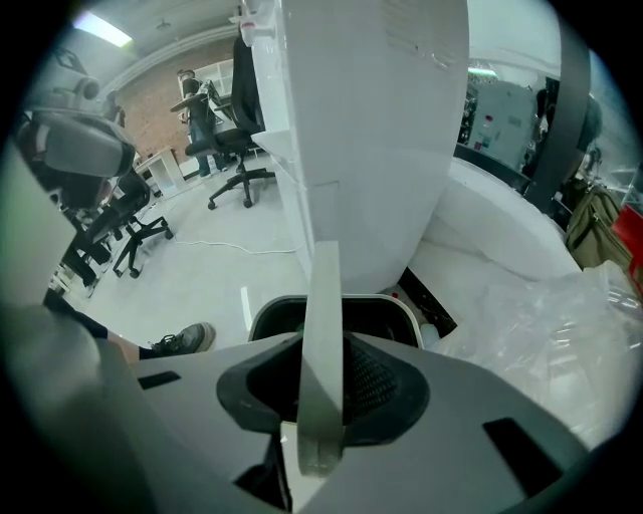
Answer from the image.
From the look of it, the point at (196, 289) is 0.551 m from the camera.
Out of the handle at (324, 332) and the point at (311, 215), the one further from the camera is the point at (311, 215).
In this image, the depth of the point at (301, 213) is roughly 0.201 m.
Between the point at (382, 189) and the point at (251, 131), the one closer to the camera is the point at (382, 189).
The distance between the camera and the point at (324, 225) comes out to 0.198 m.
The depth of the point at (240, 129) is 0.697 m.
